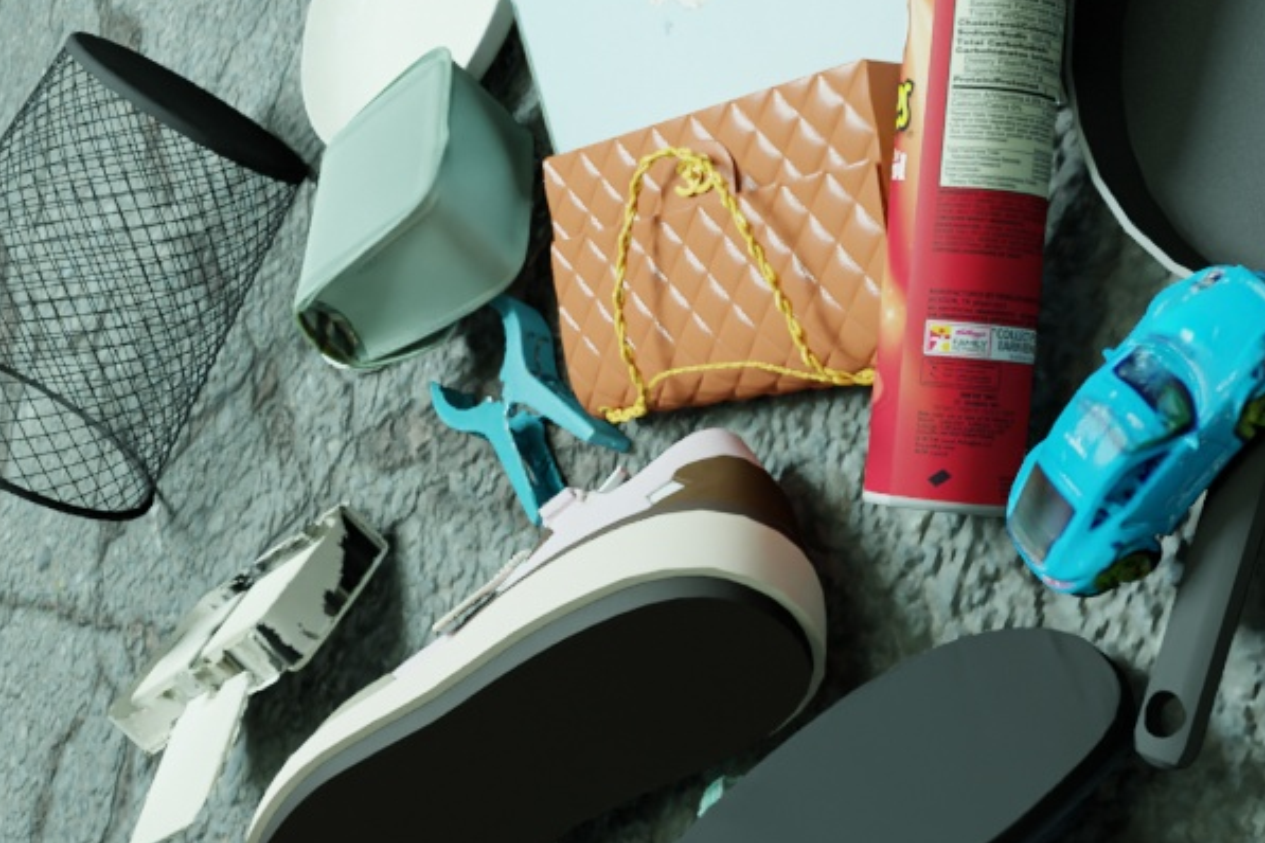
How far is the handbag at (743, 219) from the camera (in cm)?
72.5
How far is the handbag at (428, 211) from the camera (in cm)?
88.3
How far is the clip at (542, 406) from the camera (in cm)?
83.7
